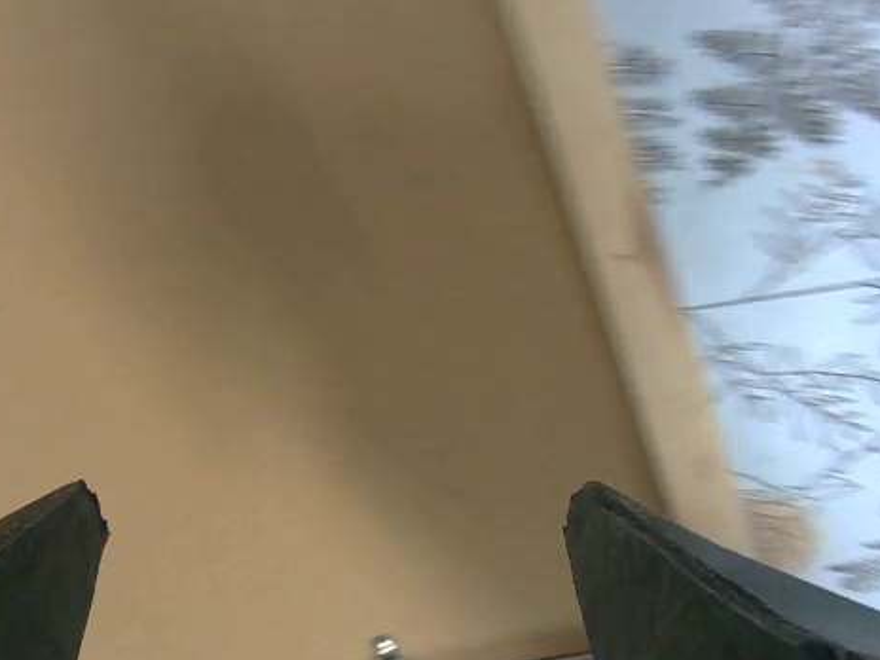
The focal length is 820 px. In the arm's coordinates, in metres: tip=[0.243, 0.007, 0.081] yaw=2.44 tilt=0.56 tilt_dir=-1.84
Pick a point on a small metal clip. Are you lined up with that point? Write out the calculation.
Small metal clip: at (385, 655)
Where the gripper would land: (406, 373)
Offset right in the picture ≈ -0.005 m
Offset up in the picture ≈ -0.092 m
Picture right, in the arm's axes = (cos(yaw), sin(yaw)) = (cos(2.44), sin(2.44)) = (-0.764, 0.645)
Picture up, in the arm's axes = (-sin(yaw), cos(yaw)) = (-0.645, -0.764)
Move = offset right × picture right + offset up × picture up = -0.005 × (-0.764, 0.645) + (-0.092) × (-0.645, -0.764) = (0.063, 0.067) m
Goal = tip + move = (0.243, 0.007) + (0.063, 0.067) = (0.306, 0.074) m
Length of the move = √(0.063² + 0.067²) = 0.092 m
Lined up (within 0.02 m)? 0.092 ≥ 0.02, so no
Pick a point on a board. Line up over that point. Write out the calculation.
Board: at (95, 222)
Where the gripper would land: (406, 373)
Offset right in the picture ≈ -0.084 m
Offset up in the picture ≈ 0.038 m
Picture right, in the arm's axes = (cos(yaw), sin(yaw)) = (cos(2.44), sin(2.44)) = (-0.764, 0.645)
Picture up, in the arm's axes = (-sin(yaw), cos(yaw)) = (-0.645, -0.764)
Move = offset right × picture right + offset up × picture up = -0.084 × (-0.764, 0.645) + 0.038 × (-0.645, -0.764) = (0.040, -0.083) m
Goal = tip + move = (0.243, 0.007) + (0.040, -0.083) = (0.283, -0.076) m
Length of the move = √(0.040² + (-0.083)²) = 0.092 m
Already lined up (within 0.02 m)? 0.092 ≥ 0.02, so no
